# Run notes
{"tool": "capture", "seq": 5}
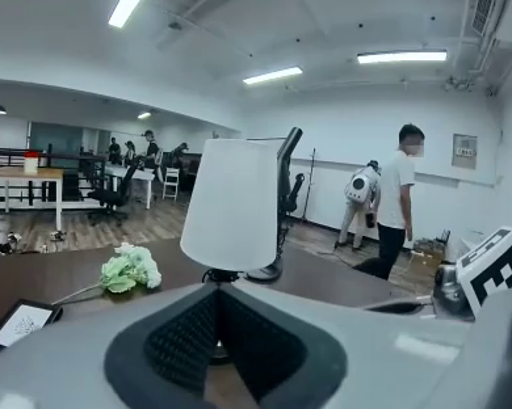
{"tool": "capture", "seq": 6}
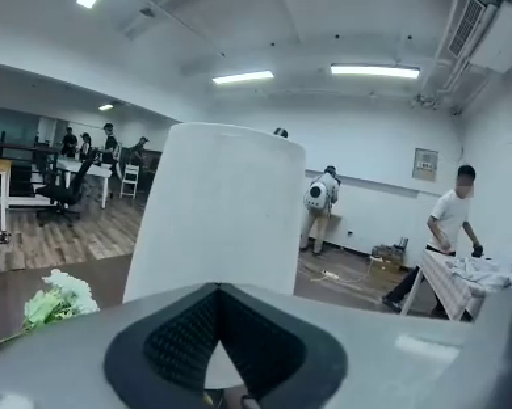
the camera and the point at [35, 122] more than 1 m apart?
Yes
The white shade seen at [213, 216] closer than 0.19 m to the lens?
Yes
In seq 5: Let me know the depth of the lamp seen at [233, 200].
Maybe 0.25 m.
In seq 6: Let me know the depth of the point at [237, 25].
Estimated at 2.30 m.
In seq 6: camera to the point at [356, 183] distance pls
Roughly 3.60 m.
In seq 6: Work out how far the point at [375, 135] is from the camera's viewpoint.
3.35 m or so.
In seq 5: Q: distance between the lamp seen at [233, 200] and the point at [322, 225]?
Straight line: 4.20 m.
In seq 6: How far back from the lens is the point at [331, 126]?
Close to 3.66 m.
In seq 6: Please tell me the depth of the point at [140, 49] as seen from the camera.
That's 2.68 m.
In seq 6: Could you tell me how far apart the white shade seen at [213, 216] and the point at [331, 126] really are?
4.14 m or so.
